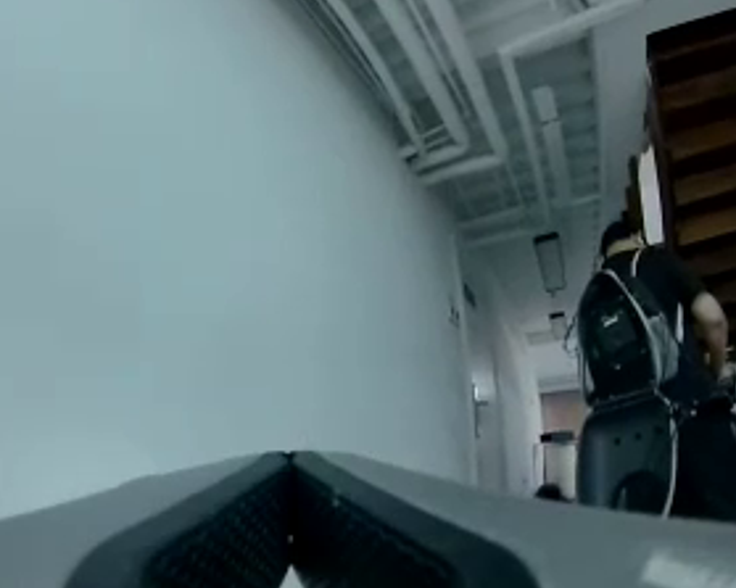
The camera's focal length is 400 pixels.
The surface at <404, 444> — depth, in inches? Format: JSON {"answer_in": 53.0}
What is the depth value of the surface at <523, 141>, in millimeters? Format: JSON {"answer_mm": 2320}
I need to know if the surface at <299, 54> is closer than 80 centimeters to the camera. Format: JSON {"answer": false}
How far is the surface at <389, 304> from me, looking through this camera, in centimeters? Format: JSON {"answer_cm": 144.8}
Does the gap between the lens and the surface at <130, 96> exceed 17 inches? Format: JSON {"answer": true}
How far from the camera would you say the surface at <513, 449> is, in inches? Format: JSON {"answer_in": 135.2}
